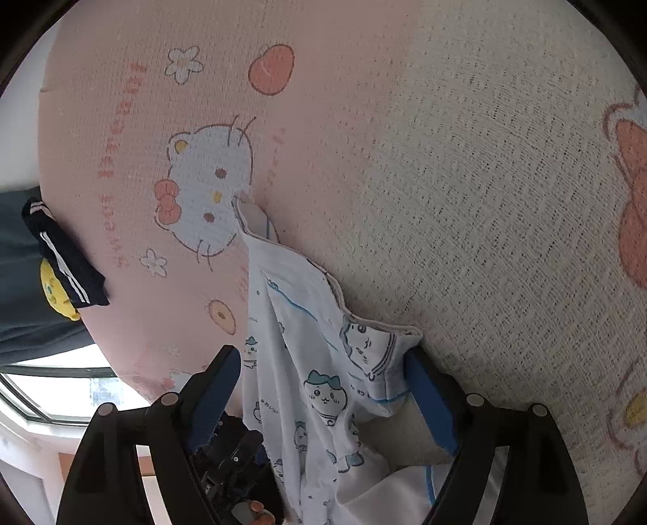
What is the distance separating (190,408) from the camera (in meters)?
0.06

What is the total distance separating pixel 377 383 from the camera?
94 millimetres

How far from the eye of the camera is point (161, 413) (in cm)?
5.5

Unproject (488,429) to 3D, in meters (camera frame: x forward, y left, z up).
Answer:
(0.048, -0.047, -0.044)

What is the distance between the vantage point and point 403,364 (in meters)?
0.10

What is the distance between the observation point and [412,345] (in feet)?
0.30

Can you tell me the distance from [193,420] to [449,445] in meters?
0.08

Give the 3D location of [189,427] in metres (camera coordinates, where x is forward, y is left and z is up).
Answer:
(0.056, 0.040, -0.046)

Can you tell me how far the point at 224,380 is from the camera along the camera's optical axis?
0.09 m

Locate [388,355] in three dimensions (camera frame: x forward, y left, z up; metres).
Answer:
(0.088, -0.025, -0.031)

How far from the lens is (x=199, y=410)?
0.06m

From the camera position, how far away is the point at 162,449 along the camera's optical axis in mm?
41

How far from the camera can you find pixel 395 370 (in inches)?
3.67
